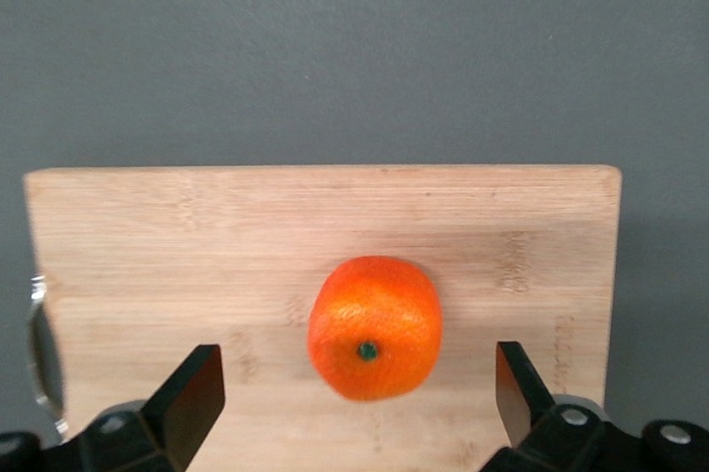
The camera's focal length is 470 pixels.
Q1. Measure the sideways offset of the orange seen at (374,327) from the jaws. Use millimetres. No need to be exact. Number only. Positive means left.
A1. -3

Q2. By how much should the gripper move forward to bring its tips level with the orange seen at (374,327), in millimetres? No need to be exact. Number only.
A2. 49

